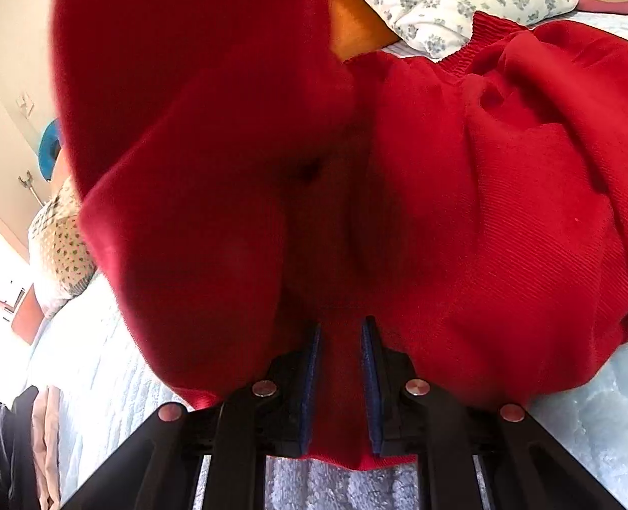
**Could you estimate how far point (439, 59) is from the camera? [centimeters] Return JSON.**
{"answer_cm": 42.8}

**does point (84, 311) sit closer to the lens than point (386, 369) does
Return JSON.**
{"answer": false}

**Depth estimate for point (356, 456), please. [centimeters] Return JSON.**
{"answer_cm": 8.7}

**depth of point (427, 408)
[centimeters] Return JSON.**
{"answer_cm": 6.1}

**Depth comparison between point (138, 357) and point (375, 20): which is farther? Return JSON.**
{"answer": "point (375, 20)"}

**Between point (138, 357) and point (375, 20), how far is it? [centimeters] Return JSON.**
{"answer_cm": 77.0}

